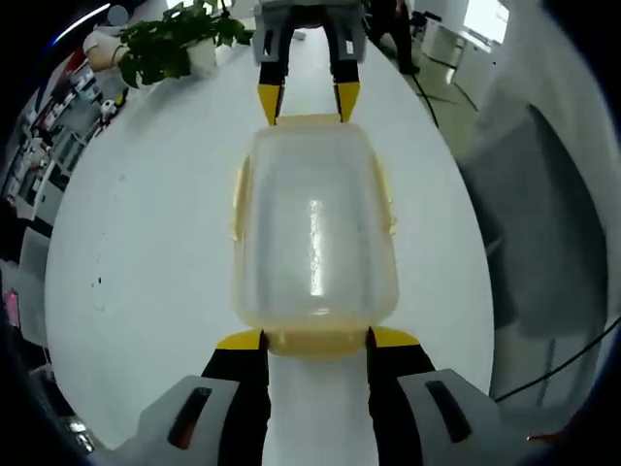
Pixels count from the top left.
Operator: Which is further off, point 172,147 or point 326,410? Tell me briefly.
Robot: Point 172,147, it's more distant.
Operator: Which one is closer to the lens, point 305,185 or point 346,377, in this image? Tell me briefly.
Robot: Point 346,377.
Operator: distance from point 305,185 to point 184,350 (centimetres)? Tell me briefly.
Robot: ~23.3 cm
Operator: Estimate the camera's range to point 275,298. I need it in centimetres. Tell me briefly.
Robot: The depth is 17.3 cm.
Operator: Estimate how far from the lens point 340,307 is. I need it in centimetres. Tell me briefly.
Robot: Close to 16.9 cm.
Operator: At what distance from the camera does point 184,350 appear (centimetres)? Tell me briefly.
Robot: Maybe 17.0 cm.
